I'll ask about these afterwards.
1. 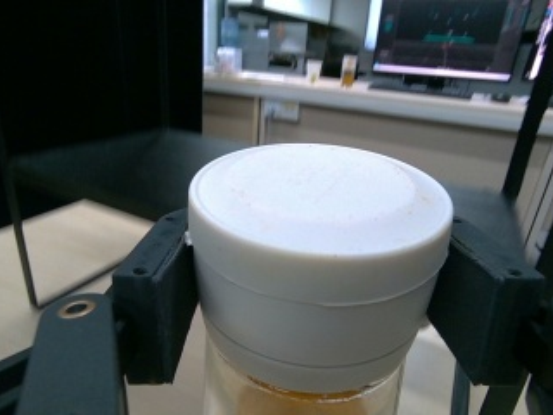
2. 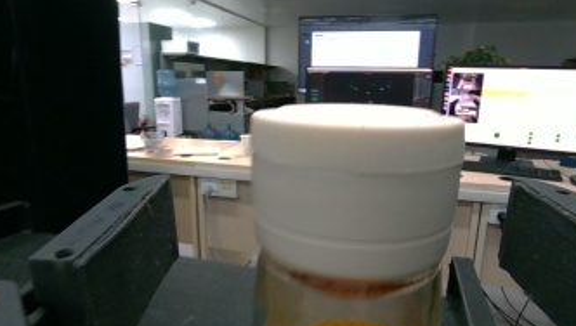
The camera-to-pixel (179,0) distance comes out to 514 cm.
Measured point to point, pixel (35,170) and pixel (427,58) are 390 cm apart.
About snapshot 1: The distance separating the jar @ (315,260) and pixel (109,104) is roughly 143 cm.
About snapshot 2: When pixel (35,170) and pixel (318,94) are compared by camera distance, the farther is pixel (318,94).
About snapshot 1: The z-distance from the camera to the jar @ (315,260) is 6 cm.
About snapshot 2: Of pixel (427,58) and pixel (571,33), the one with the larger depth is pixel (571,33).
